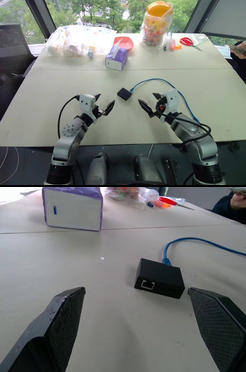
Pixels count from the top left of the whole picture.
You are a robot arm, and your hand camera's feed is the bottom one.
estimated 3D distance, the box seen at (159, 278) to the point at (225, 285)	12.0 centimetres
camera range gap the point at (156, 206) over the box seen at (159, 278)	38.3 centimetres
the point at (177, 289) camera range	17.6 centimetres
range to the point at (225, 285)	22.4 centimetres
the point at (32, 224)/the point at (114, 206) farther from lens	The point at (114, 206)
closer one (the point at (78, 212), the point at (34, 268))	The point at (34, 268)
